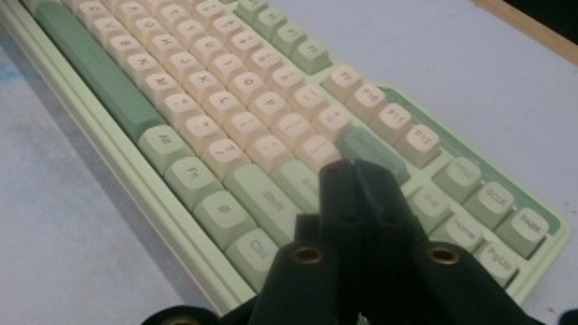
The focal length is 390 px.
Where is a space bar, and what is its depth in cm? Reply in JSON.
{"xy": [125, 103], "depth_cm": 18.9}
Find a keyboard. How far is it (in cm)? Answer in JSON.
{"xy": [215, 103], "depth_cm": 19.8}
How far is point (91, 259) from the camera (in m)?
0.167
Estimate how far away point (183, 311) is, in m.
0.063
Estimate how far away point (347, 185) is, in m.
0.091
